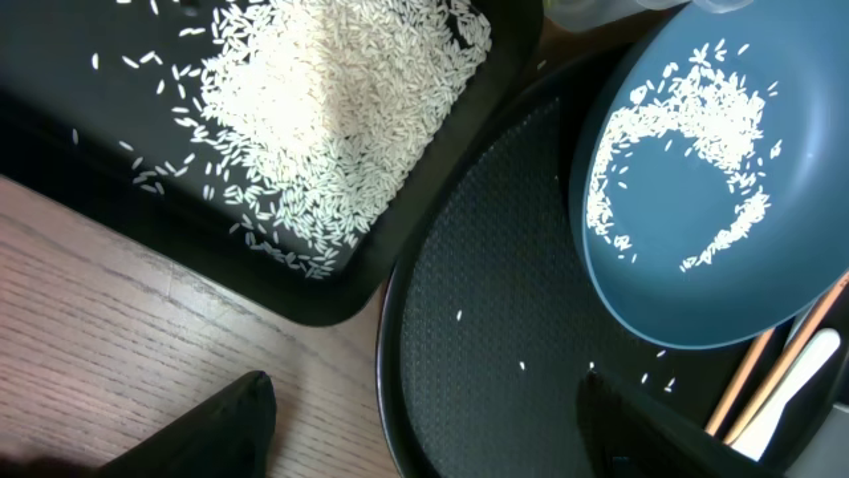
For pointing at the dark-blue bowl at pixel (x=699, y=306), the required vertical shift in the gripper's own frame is down.
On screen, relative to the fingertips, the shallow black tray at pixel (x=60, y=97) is higher.
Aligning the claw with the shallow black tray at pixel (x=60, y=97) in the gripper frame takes 0.162 metres to the left and 0.046 metres up.
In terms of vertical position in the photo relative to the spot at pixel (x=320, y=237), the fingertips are further down.
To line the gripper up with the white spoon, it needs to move 0.298 metres to the right.
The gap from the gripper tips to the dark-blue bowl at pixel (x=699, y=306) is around 0.250 metres.
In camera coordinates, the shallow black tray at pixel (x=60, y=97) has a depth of 0.189 metres.
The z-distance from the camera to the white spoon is 0.317 metres.
